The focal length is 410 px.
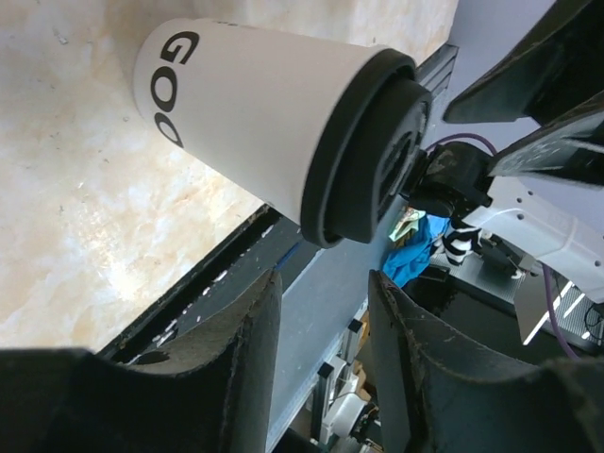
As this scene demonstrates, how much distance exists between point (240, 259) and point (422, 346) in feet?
0.977

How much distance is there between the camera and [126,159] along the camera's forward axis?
0.217 m

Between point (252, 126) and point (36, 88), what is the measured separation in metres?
0.087

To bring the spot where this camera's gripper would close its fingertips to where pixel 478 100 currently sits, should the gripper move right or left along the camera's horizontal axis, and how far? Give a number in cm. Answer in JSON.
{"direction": "right", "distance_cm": 8.9}

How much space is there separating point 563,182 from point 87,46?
24.4 cm

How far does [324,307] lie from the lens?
65.5cm

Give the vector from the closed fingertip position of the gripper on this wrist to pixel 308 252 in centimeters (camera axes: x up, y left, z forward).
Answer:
(-1.2, 0.0, 33.9)

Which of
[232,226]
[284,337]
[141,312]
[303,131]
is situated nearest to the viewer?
[303,131]

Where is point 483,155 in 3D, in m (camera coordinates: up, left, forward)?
(0.084, -0.215, 0.469)

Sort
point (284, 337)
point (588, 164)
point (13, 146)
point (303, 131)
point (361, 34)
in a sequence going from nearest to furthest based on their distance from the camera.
1. point (303, 131)
2. point (13, 146)
3. point (588, 164)
4. point (361, 34)
5. point (284, 337)

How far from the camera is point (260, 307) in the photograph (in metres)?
0.106

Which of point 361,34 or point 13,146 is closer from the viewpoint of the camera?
point 13,146

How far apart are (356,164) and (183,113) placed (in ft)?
0.276

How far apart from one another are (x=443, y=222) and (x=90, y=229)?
831 mm

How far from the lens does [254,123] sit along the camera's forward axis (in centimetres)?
15.7

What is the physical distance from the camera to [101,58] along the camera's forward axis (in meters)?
0.181

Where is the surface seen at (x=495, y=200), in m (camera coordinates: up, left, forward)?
(0.029, -0.220, 0.450)

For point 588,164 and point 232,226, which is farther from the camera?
point 232,226

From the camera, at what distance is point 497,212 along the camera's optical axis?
0.451 meters

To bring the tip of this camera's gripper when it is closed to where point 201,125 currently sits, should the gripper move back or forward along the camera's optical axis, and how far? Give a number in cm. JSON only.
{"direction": "forward", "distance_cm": 2.8}

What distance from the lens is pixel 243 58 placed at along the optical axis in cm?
16.5

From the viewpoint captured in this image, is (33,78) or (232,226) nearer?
(33,78)

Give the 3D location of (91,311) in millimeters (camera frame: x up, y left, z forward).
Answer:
(-50, 122, 242)

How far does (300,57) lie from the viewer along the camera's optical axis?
0.157 m

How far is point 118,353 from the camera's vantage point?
0.284m

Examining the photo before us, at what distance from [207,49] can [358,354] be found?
931mm

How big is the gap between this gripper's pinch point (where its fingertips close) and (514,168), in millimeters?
125
